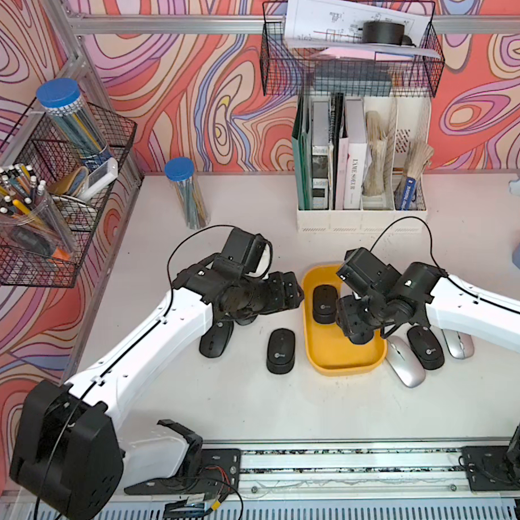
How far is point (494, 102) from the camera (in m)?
1.102
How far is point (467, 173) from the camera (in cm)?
126.5
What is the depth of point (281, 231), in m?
1.097
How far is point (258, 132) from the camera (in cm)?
116.4
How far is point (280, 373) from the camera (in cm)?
84.8
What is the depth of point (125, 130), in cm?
87.7
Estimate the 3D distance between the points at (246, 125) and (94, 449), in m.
0.884
